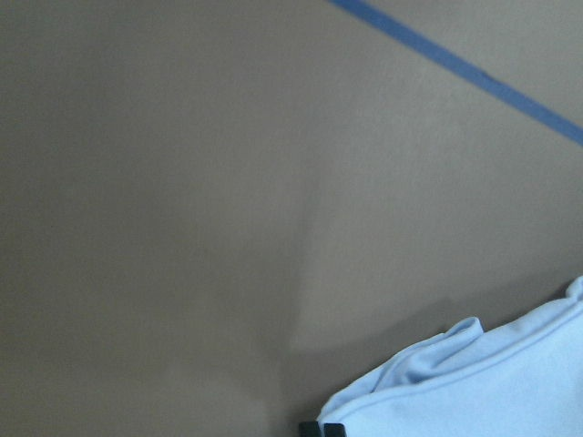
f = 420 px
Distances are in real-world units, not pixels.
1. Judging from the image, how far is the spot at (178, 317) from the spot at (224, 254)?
About 1.3 in.
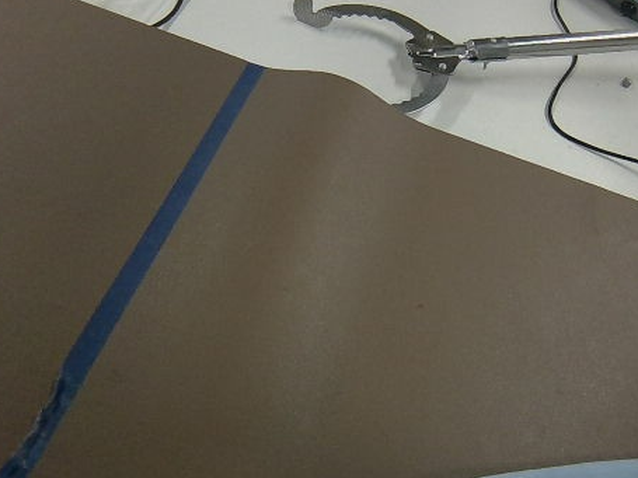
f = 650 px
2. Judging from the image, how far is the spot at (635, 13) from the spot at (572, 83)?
About 5.6 in.
